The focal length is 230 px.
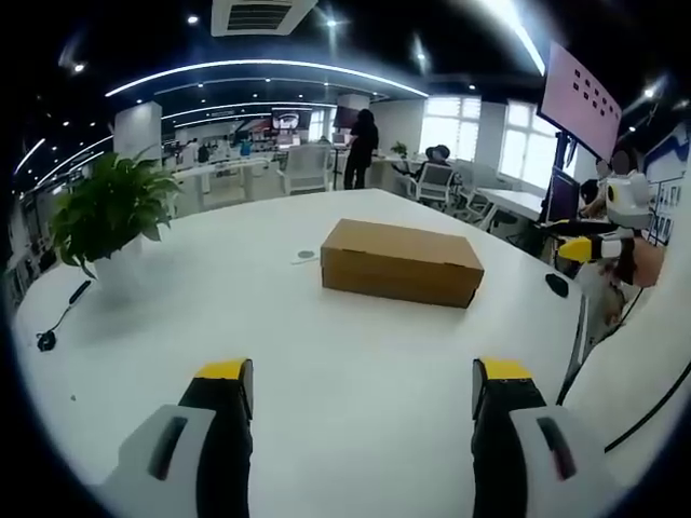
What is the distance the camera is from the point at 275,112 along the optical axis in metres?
4.617

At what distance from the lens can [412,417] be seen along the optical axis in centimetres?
22.7

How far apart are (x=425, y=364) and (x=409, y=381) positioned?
4.2cm

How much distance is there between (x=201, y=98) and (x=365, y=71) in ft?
12.177

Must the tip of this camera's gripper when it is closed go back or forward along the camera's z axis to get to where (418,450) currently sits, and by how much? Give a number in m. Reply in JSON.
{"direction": "forward", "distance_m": 0.062}

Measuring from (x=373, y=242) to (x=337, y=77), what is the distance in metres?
5.128

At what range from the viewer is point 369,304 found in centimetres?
42.2

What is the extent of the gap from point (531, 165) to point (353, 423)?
5.081m

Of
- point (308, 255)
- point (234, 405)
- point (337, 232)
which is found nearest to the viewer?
point (234, 405)

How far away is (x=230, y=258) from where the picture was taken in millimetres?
540

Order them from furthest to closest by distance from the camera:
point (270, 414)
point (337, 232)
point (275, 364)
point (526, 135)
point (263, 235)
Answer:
point (526, 135) > point (263, 235) > point (337, 232) > point (275, 364) > point (270, 414)

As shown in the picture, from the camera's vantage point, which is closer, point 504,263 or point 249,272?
point 249,272

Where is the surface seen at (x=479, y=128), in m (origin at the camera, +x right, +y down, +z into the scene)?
(2.737, -3.015, 3.939)

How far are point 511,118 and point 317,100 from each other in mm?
4800

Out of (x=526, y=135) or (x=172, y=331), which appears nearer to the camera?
(x=172, y=331)

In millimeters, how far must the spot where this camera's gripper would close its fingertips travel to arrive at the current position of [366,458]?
170

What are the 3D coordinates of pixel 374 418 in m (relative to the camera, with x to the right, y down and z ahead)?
(0.019, 0.185, 0.227)

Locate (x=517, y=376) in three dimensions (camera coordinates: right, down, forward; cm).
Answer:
(7.2, 5.1, 7.5)

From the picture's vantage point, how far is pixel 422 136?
5.146m

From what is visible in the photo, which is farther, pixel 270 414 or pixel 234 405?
pixel 270 414

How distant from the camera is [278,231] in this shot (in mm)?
718

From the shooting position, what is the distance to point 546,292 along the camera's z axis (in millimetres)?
477

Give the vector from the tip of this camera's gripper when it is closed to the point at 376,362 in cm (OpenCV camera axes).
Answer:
(2.9, 9.2, 18.1)

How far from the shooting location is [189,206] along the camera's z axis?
7.014 feet

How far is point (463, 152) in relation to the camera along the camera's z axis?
449.7 cm

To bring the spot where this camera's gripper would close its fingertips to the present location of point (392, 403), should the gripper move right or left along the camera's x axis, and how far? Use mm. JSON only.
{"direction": "right", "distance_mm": 46}

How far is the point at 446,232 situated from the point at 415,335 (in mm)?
568
